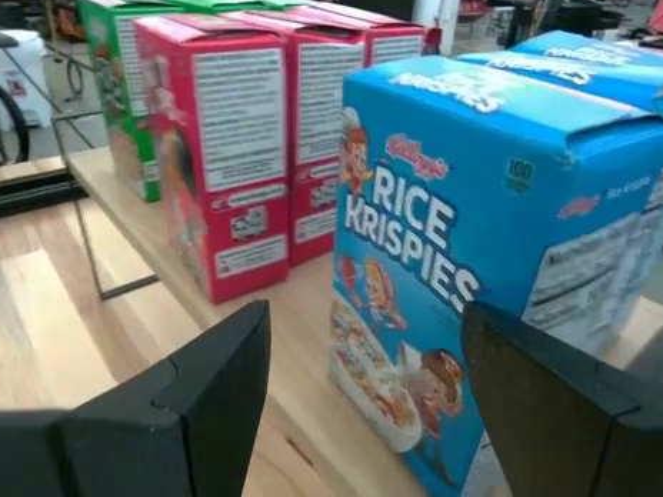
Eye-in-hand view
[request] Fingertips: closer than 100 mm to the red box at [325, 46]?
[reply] No
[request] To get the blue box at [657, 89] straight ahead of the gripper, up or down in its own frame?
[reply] Up
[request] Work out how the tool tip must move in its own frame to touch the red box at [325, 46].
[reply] Left: 12 mm; up: 66 mm; forward: 129 mm
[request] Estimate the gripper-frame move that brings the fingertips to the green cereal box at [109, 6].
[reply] Left: 137 mm; up: 91 mm; forward: 198 mm
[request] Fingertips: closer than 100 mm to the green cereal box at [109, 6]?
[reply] No
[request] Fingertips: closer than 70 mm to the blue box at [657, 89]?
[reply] No
